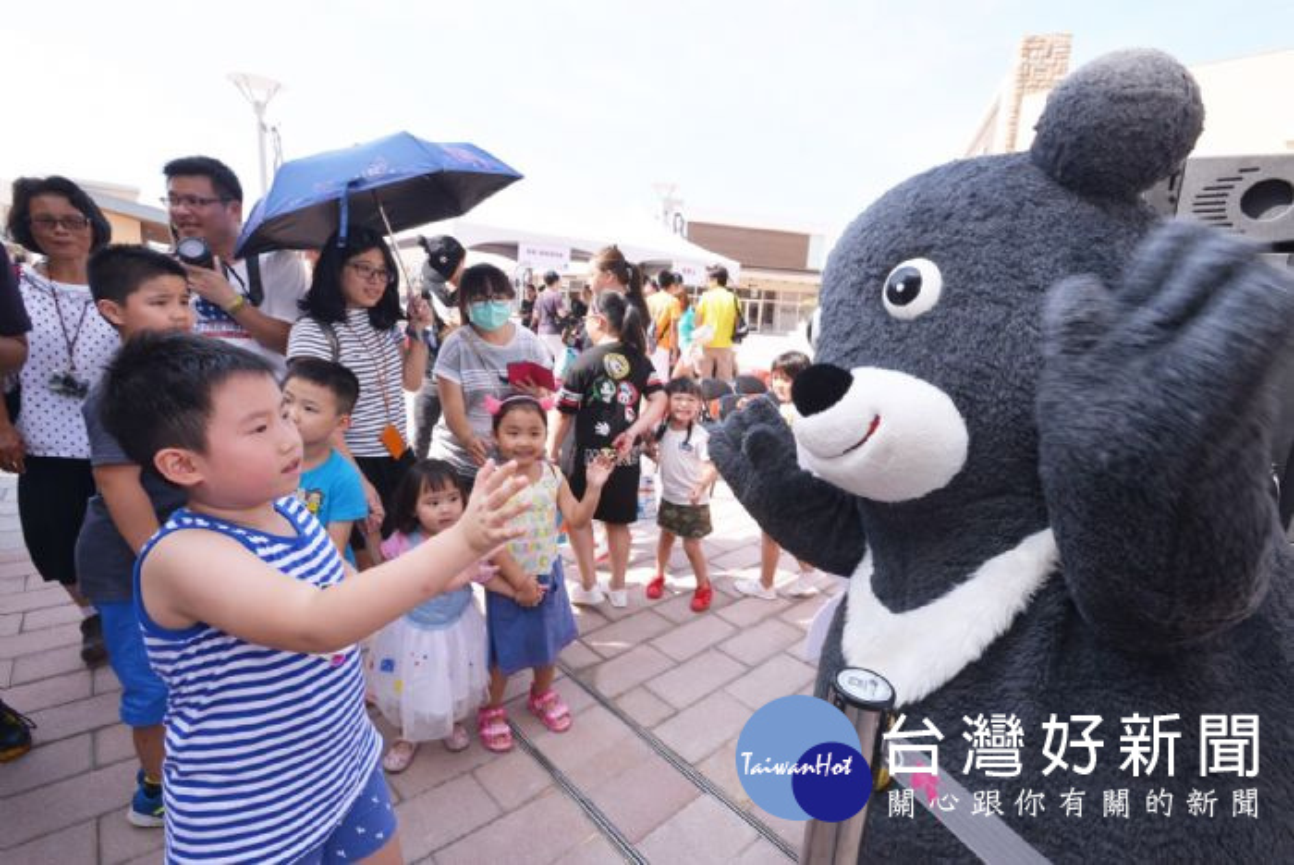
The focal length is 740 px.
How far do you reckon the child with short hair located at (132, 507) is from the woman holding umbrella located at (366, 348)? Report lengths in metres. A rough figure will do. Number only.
0.8
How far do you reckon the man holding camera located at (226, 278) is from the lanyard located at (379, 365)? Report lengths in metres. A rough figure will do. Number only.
0.5
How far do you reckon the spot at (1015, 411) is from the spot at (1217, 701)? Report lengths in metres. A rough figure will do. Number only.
0.5
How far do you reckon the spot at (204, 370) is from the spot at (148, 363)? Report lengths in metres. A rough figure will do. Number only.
0.1
